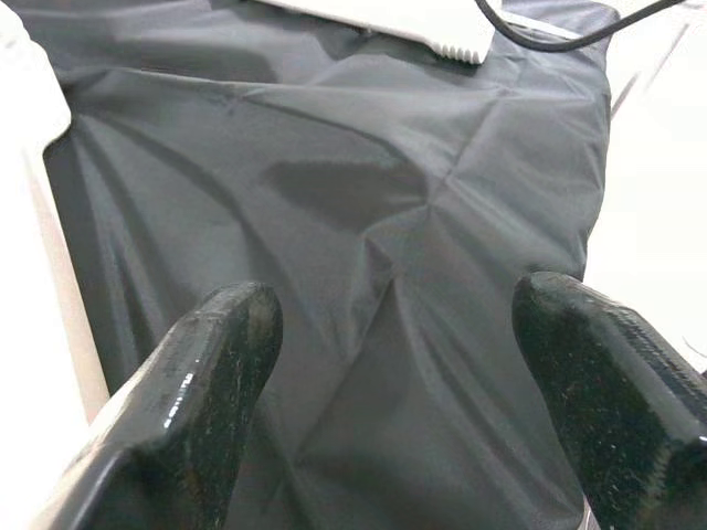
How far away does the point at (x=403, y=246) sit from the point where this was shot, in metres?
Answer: 0.174 metres.
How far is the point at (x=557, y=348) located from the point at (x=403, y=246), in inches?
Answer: 3.8 inches.
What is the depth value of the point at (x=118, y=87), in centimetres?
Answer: 19.7 centimetres.
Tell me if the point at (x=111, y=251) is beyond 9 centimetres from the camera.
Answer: Yes.
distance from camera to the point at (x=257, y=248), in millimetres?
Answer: 168 millimetres.
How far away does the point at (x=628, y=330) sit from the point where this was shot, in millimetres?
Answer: 68 millimetres.
